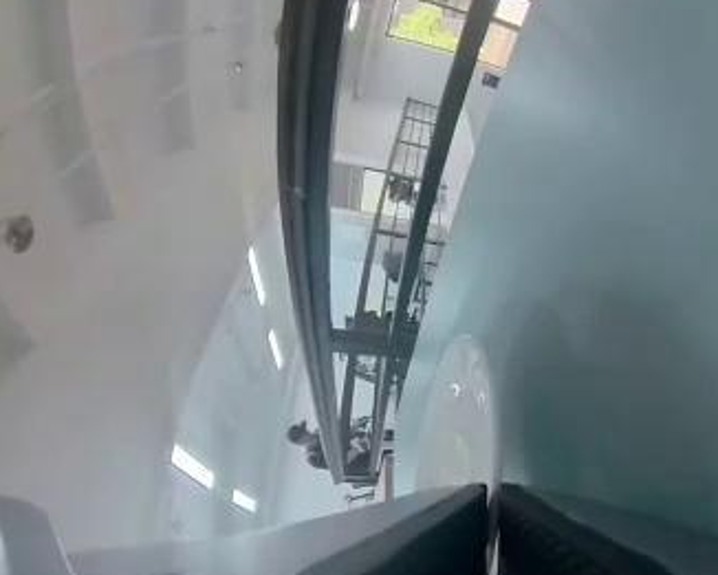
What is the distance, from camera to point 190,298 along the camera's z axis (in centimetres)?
301.1

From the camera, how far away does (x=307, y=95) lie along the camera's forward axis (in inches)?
18.67

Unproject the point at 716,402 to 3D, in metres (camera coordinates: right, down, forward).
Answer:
(0.089, 0.029, 0.048)

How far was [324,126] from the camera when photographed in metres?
0.52

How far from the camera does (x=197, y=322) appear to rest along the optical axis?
286.8 cm

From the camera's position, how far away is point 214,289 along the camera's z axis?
3.15 meters

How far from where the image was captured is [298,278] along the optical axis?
0.73 m

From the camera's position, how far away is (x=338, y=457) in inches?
65.12

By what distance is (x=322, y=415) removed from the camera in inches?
49.15

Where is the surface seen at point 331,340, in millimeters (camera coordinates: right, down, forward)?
(-75, 139, 916)

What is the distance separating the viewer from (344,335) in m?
0.92
